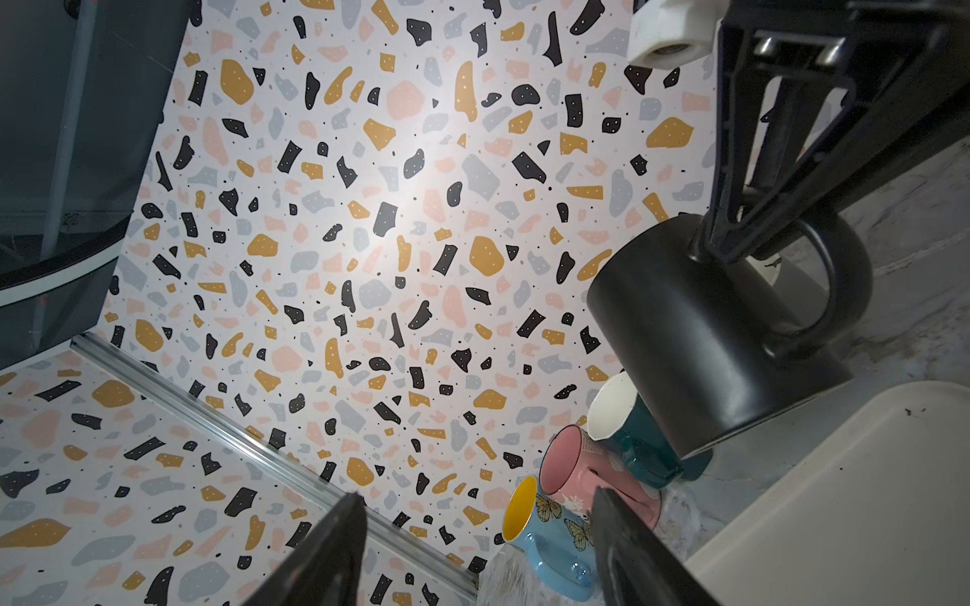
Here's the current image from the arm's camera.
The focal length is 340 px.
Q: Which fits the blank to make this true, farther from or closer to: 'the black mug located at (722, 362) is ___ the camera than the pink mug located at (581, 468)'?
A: closer to
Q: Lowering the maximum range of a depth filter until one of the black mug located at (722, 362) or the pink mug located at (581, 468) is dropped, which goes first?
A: the pink mug
